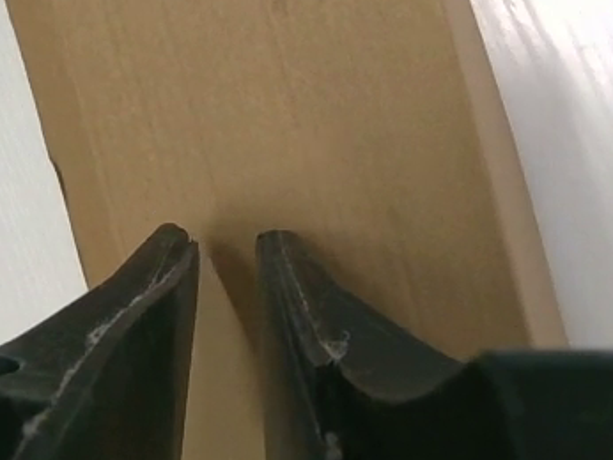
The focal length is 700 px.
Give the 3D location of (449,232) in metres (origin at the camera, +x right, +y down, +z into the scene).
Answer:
(0.028, 0.000, 0.146)

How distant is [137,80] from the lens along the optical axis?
154 millimetres

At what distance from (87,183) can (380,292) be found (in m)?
0.073

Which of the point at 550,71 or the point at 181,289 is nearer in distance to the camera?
the point at 181,289

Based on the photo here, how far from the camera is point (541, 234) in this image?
0.640 feet

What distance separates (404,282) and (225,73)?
58 millimetres

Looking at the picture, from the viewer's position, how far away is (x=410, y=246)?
14.9cm

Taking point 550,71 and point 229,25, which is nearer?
point 229,25

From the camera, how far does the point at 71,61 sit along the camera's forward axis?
157 millimetres

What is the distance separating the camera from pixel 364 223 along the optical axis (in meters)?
0.150

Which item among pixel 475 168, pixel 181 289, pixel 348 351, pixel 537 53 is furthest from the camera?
pixel 537 53

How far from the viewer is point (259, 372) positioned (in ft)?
0.532

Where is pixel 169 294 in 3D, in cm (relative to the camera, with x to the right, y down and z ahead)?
(-2.0, 0.9, 10.4)

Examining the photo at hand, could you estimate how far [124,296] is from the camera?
3.92 inches

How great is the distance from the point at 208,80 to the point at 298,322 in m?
0.075

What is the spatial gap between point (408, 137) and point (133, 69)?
6.2cm

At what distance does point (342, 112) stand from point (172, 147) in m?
0.039

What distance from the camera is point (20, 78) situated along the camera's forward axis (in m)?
0.222

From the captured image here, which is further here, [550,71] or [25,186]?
[25,186]

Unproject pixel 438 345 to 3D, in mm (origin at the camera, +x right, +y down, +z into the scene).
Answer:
(27, 23, 151)

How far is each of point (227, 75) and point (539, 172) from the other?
91 mm

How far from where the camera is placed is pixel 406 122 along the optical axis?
0.143 m

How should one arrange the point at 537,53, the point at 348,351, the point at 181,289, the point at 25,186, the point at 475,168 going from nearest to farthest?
the point at 348,351 → the point at 181,289 → the point at 475,168 → the point at 537,53 → the point at 25,186
